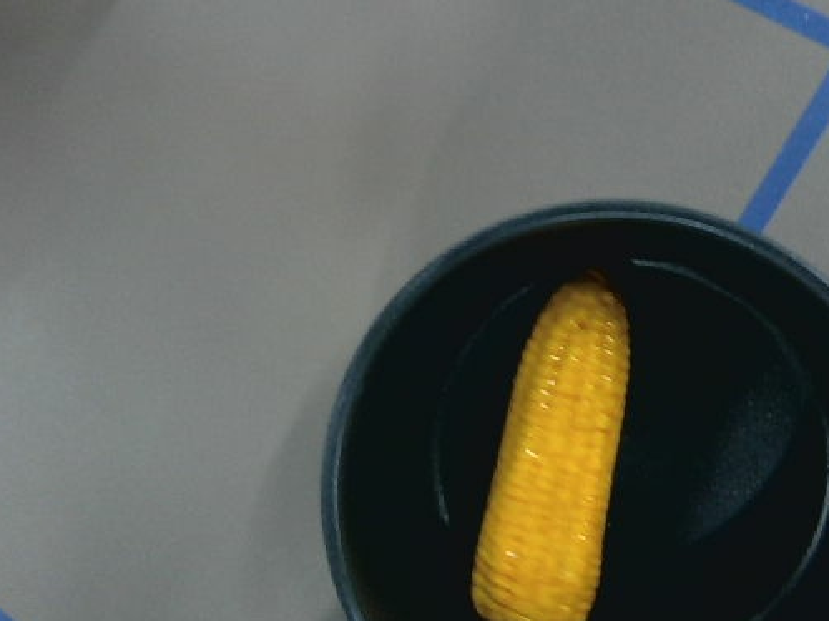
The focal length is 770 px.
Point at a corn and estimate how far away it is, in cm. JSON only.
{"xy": [535, 575], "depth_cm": 25.8}
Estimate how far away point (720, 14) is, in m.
0.296
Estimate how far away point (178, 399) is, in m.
0.341
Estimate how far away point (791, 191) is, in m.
0.289
